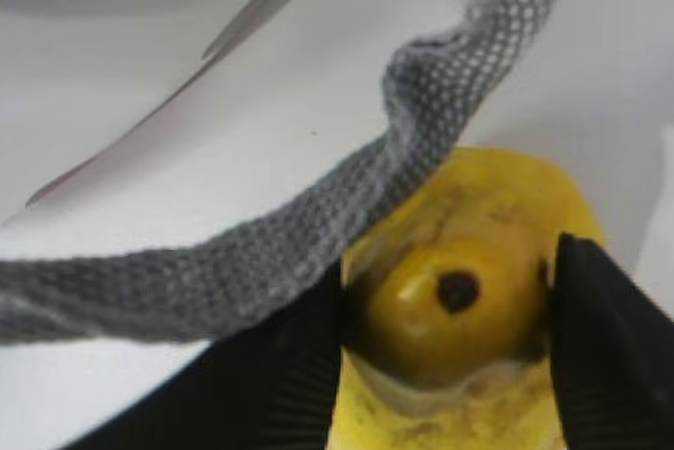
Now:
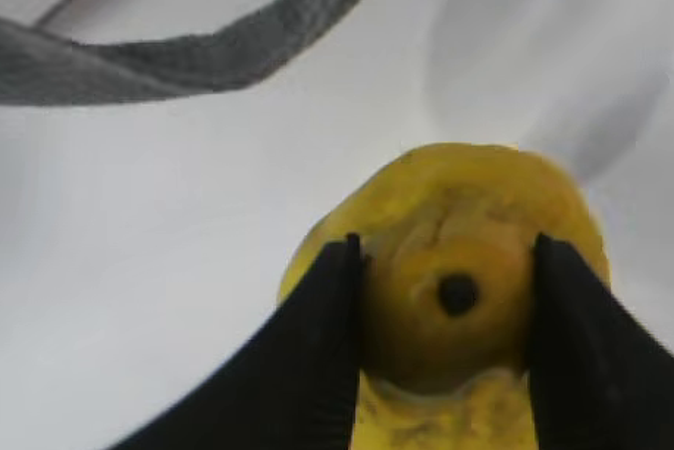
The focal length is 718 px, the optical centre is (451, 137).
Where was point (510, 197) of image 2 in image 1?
moved
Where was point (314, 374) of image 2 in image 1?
on the gripper
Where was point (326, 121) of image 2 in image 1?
hidden
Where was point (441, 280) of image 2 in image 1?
moved
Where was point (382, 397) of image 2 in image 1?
moved
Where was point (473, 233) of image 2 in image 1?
moved
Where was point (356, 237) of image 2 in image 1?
on the gripper
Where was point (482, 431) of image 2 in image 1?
moved
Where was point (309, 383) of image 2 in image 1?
on the gripper
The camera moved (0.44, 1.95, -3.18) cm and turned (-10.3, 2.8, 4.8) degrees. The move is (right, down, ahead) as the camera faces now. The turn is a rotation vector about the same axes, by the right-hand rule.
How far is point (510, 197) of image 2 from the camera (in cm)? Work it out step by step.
In image 1: it moved, so can't triangulate
Estimated depth ≈ 11.9 cm
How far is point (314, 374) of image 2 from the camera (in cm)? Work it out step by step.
In image 1: it moves with the camera, so can't triangulate
Estimated depth ≈ 8.0 cm
